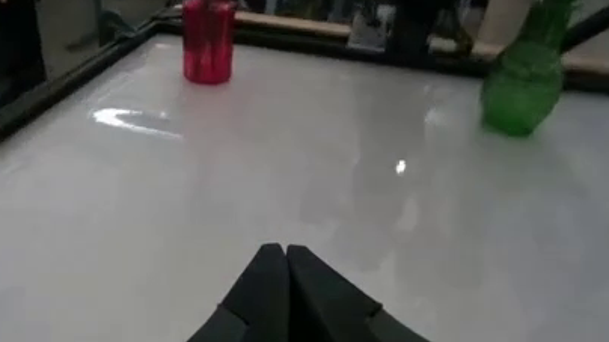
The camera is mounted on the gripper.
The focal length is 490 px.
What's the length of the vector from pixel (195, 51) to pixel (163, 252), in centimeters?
30.4 centimeters.
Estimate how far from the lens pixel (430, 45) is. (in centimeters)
70.6 centimeters.
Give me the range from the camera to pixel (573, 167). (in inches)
20.0 inches.
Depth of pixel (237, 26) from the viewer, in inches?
29.8 inches.
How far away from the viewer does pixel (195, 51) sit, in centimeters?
55.8 centimeters.
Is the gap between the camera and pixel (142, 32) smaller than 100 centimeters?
Yep.
